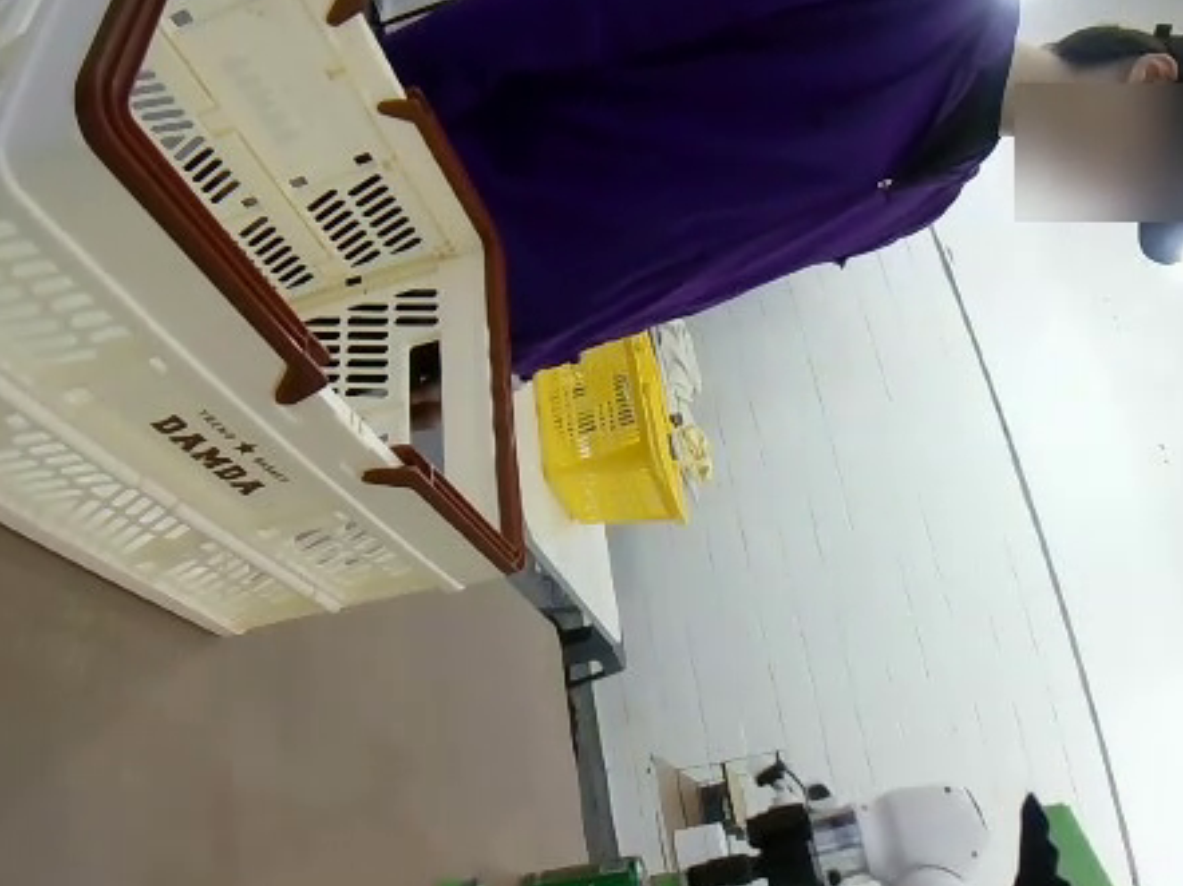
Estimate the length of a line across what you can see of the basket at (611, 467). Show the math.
Real size ~ 20.8 cm
Edge pixels: (545, 451), (669, 426)
Size in the image = sqrt((669 - 545)**2 + (451 - 426)**2) = 126 px
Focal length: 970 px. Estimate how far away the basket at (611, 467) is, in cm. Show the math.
Distance from the camera = focal length * real size / size in the image = 970 * 20.8 / 126 = 160.1 cm
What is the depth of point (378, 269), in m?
0.62
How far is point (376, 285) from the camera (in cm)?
62.5
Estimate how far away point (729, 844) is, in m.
2.79
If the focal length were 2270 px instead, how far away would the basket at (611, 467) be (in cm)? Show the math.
Distance from the camera = focal length * real size / size in the image = 2270 * 20.8 / 126 = 374.7 cm
